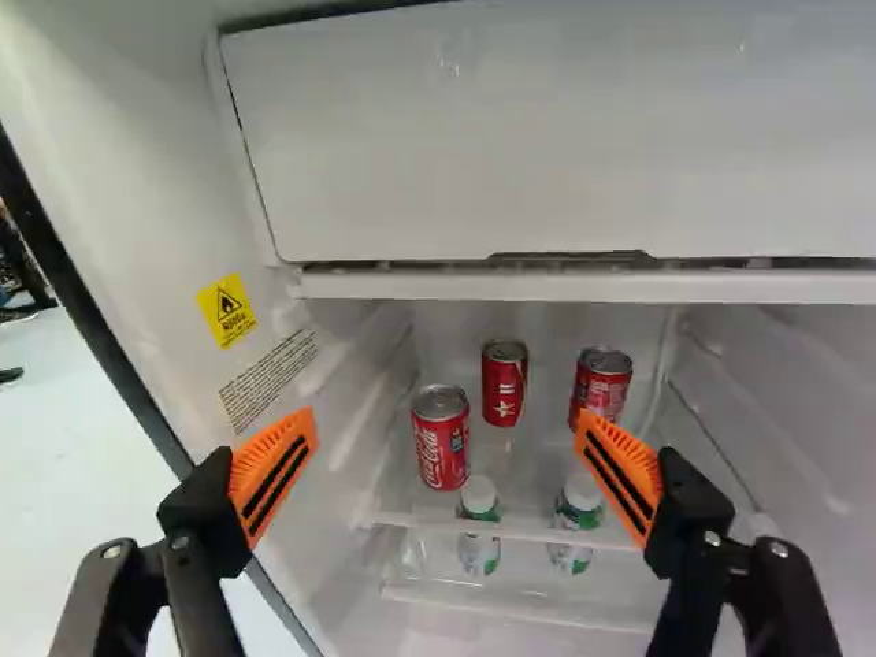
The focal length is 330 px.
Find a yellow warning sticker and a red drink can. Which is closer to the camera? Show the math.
Yellow warning sticker: at (223, 301), depth ≈ 17.2 cm
Red drink can: at (604, 372), depth ≈ 35.0 cm
Depths: 17.2 < 35.0
Answer: yellow warning sticker
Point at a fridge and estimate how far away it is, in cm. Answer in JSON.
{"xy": [305, 201], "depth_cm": 17.6}
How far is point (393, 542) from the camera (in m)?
0.440
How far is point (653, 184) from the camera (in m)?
0.153
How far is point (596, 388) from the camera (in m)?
0.360
